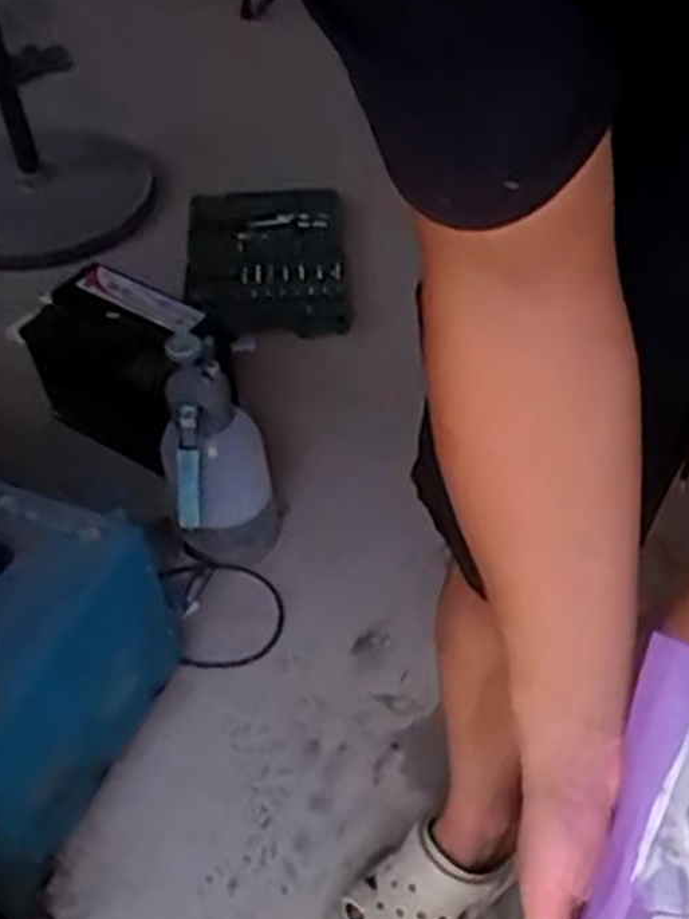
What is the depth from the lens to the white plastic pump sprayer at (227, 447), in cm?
121.1
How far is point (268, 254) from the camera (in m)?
1.726
